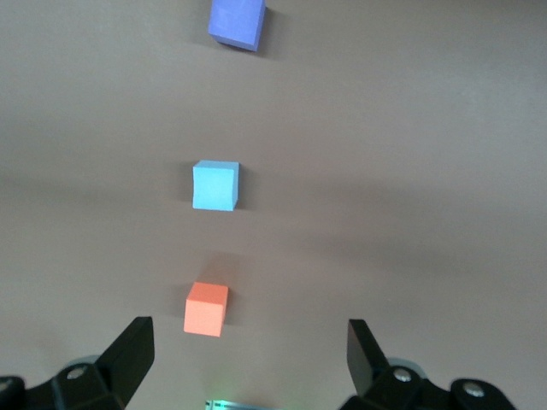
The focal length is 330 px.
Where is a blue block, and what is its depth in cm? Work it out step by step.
Location: (236, 20)
Edges: (210, 17), (262, 26)
Apparent size = √((262 - 210)² + (26 - 17)²) = 53 px
Actual size ≈ 6.5 cm
Distance from the camera = focal length · actual size / apparent size = 330 · 6.5 / 53 = 40.5 cm
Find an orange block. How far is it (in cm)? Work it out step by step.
Location: (208, 298)
Edges: (202, 334), (208, 283)
Apparent size = √((208 - 202)² + (334 - 283)²) = 51 px
Actual size ≈ 8.5 cm
Distance from the camera = focal length · actual size / apparent size = 330 · 8.5 / 51 = 55.0 cm
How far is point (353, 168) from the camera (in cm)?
52.7
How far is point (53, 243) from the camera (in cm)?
56.7
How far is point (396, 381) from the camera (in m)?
0.102
